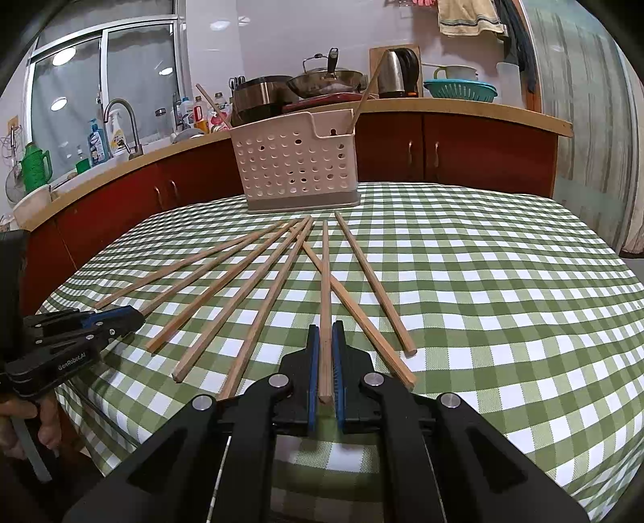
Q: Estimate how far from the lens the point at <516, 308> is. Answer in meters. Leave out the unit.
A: 0.140
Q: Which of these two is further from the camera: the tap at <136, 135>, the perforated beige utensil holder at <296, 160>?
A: tap
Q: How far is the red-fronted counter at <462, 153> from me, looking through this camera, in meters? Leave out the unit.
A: 0.500
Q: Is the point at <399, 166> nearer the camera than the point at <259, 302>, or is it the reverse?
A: point at <259, 302>
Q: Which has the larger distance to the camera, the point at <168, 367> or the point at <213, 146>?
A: point at <213, 146>
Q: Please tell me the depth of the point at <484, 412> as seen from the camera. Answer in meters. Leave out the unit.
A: 0.089
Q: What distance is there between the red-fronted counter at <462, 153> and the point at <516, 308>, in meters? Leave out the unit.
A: 0.530
